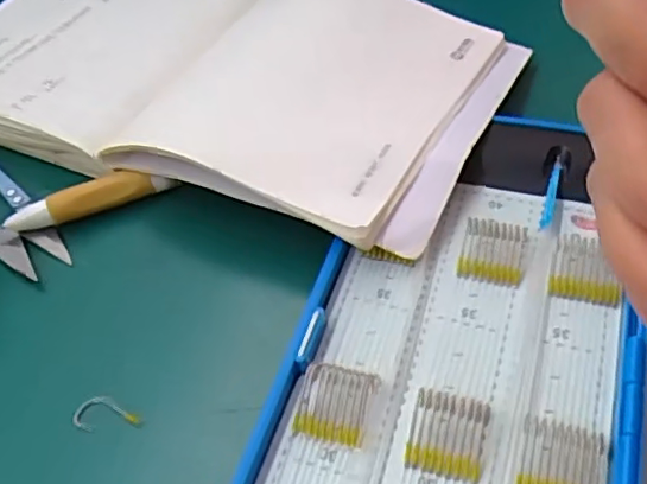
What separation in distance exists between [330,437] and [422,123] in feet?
0.370

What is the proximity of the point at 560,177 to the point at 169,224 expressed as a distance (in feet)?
0.458

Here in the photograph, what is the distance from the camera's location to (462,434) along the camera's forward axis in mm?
183

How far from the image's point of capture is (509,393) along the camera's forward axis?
18.9cm

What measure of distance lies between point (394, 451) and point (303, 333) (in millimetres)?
41

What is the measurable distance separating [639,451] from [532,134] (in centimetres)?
11.5

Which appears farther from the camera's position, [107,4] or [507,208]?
[107,4]

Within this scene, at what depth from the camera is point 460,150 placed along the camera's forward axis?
0.771ft

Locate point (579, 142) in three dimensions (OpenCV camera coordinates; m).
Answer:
(0.087, -0.034, 0.238)

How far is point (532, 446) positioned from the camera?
0.585 ft

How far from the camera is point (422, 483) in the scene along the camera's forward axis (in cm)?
17.7

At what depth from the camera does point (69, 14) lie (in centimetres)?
31.7

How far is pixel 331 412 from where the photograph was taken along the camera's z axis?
189mm

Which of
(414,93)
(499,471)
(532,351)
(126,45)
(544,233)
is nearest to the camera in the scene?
(499,471)

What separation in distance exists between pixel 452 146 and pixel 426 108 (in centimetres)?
2.2

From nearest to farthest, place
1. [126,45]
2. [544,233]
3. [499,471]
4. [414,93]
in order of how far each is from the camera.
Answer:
1. [499,471]
2. [544,233]
3. [414,93]
4. [126,45]

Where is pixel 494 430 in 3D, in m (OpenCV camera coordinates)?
(0.044, 0.048, 0.183)

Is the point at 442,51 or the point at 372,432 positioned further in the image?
the point at 442,51

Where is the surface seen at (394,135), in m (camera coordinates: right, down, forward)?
(0.024, -0.036, 0.235)

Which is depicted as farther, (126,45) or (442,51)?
(126,45)

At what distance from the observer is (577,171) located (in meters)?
0.231

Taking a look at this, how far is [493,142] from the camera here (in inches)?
9.67

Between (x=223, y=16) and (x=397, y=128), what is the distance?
4.73 inches
